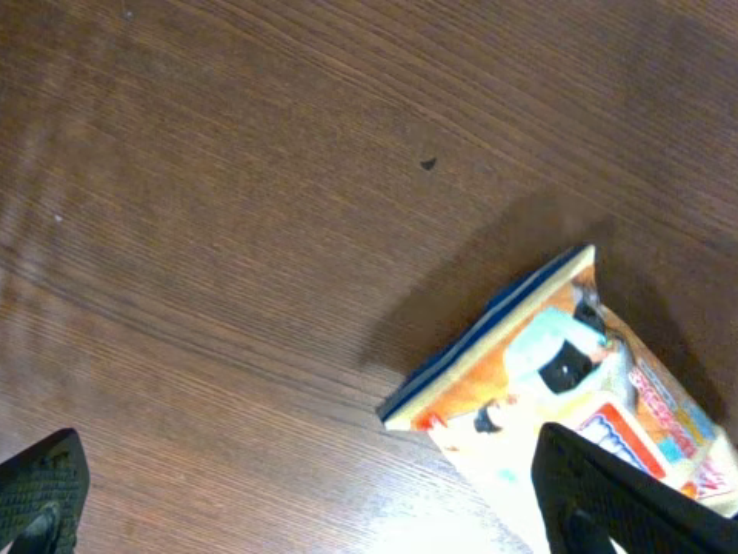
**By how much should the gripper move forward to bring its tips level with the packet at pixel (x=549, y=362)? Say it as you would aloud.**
one hundred twenty-nine millimetres

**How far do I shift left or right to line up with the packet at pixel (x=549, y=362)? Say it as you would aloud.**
right by one hundred fifteen millimetres

